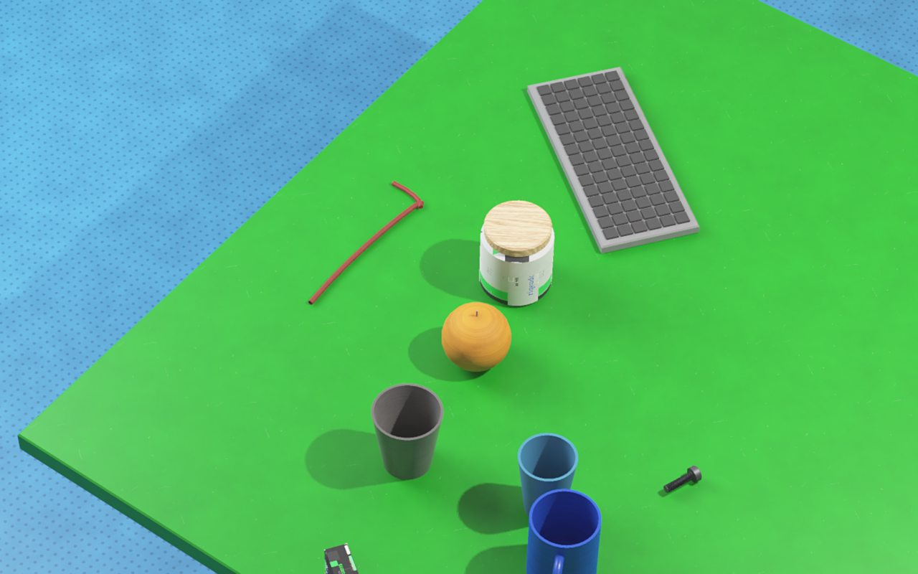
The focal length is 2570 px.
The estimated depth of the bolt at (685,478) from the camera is 297 cm.
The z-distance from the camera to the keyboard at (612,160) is 330 cm.
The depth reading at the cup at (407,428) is 300 cm.
